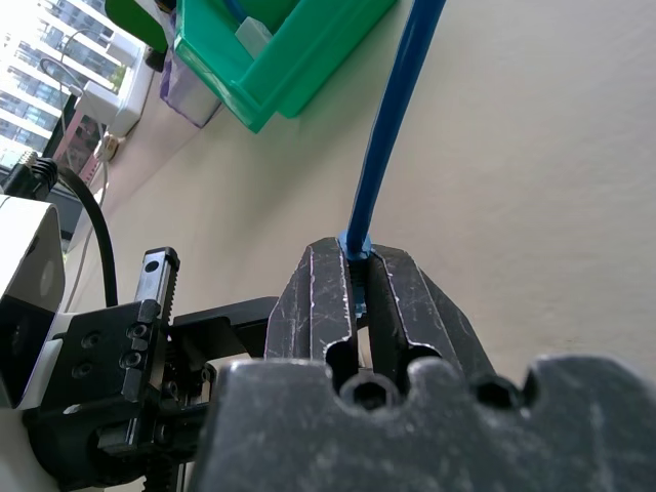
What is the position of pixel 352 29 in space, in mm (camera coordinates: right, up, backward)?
(17, 124, -231)

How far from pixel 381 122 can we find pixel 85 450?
112 millimetres

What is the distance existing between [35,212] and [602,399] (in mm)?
128

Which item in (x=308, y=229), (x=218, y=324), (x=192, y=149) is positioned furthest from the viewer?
(x=192, y=149)

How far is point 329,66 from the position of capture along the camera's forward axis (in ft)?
0.80

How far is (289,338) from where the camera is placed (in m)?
0.06

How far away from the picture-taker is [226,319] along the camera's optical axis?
14.5cm

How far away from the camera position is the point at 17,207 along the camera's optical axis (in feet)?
0.35

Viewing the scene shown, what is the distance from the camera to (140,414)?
0.11m

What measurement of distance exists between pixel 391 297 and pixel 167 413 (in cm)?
8.2

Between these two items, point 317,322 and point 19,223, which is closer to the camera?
point 317,322

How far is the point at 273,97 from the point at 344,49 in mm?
51

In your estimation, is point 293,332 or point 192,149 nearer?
point 293,332

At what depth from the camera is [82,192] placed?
0.17 metres

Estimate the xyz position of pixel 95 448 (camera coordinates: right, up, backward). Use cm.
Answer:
(-6.2, -5.5, -10.8)

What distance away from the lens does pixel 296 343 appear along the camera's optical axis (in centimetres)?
6.3

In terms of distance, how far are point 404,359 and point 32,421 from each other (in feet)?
0.33

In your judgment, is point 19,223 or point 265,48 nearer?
point 19,223

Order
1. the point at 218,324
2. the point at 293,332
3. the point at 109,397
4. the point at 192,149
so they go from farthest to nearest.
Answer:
the point at 192,149 → the point at 218,324 → the point at 109,397 → the point at 293,332

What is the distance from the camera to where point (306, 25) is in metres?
0.22

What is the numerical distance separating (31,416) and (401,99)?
11.9 cm

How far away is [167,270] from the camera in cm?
15.0

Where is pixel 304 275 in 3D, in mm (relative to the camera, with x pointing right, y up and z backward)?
(-3, -6, -79)
